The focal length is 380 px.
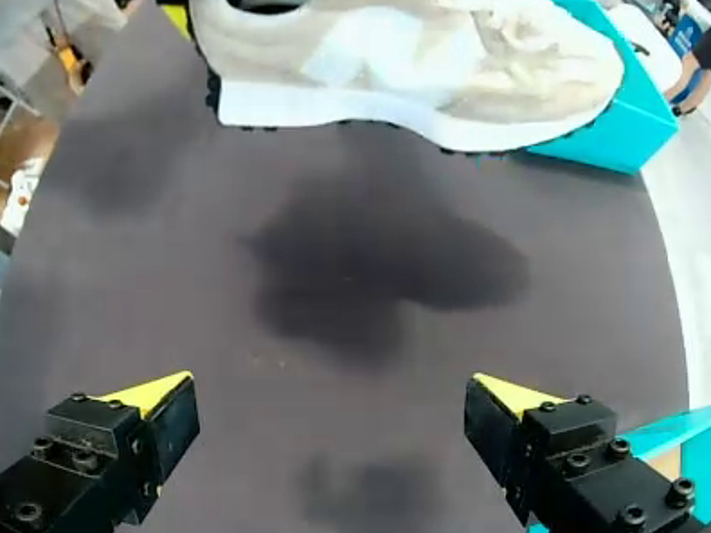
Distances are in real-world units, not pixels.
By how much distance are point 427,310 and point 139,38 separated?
646mm

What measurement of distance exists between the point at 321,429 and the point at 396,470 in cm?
8.6

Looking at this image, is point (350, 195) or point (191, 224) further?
point (350, 195)

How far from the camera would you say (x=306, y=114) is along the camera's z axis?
0.222 metres

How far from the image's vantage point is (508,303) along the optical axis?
1.352 feet

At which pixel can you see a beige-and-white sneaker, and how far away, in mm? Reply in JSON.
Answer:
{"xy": [425, 44], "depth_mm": 165}

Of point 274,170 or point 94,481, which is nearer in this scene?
point 94,481

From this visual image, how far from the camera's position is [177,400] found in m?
0.094

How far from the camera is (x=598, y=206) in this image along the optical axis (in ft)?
1.603

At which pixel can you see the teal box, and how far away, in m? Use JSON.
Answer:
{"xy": [632, 116], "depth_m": 0.399}

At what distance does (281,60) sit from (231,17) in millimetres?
42

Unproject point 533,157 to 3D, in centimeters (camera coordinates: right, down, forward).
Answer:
(26.5, -15.6, 50.0)

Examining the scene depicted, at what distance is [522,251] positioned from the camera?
1.442 feet

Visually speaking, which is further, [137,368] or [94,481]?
[137,368]

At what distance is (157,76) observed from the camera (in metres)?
0.469

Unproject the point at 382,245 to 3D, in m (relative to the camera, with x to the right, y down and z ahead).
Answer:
(0.030, -0.023, 0.416)

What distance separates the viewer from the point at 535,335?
0.402 metres

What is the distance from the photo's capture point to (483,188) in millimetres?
465

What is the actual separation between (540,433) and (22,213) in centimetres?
113.8
